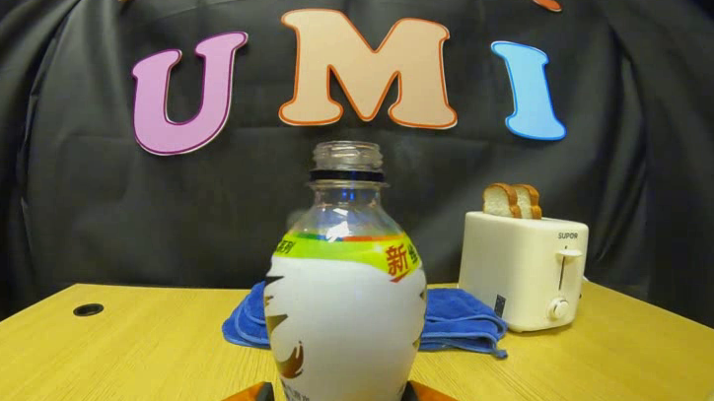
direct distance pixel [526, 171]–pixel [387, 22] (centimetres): 48.2
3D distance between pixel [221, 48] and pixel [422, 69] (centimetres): 40.9
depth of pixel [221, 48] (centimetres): 53.5
